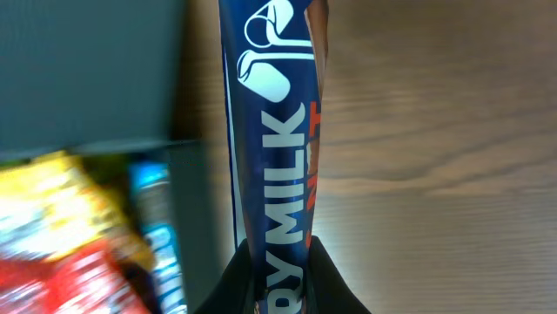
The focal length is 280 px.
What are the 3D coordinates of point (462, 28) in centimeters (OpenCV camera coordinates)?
(14.9, -10.1, 22.2)

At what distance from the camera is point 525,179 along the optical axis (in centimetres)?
23.1

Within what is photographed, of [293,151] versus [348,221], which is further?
[348,221]

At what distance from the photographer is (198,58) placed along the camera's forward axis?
0.251m

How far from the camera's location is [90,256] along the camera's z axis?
0.687 feet

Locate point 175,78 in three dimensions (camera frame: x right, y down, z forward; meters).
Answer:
(-0.091, -0.070, 0.256)

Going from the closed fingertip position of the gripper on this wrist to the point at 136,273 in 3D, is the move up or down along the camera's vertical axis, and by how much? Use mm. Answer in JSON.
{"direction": "down", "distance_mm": 55}

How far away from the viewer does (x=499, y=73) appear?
223mm

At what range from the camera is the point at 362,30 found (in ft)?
0.760

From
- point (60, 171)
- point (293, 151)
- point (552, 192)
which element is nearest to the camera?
point (293, 151)

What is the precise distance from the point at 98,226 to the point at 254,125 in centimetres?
20.4

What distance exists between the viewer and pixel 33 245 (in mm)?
218

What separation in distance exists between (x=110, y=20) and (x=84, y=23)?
2.2 cm

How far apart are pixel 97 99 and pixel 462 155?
0.291 meters

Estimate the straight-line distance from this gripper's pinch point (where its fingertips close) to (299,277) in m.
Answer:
0.027

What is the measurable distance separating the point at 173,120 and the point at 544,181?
1.053ft

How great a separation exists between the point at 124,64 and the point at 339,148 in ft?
0.605

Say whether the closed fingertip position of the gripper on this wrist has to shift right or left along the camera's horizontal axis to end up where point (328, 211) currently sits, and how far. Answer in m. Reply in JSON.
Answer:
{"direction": "right", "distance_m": 0.048}

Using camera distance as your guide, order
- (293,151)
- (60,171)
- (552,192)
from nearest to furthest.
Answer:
1. (293,151)
2. (60,171)
3. (552,192)

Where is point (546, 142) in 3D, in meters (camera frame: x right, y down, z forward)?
(0.218, -0.011, 0.226)

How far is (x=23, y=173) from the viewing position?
0.212 m

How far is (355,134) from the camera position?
24.3 centimetres

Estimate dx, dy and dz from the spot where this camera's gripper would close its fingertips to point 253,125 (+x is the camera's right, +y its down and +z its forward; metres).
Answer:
(-0.004, -0.041, -0.035)

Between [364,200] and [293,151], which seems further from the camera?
[364,200]

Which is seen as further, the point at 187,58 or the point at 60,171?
the point at 187,58

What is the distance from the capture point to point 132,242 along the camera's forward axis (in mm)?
214

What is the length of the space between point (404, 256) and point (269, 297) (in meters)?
0.223
